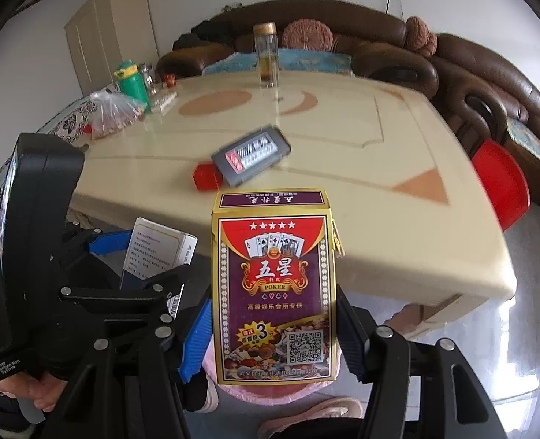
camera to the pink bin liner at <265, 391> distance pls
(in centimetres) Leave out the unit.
31

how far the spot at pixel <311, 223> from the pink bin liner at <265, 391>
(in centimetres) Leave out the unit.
36

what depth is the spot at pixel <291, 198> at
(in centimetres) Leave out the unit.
11

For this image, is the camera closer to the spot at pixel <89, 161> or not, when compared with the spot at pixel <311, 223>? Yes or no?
no

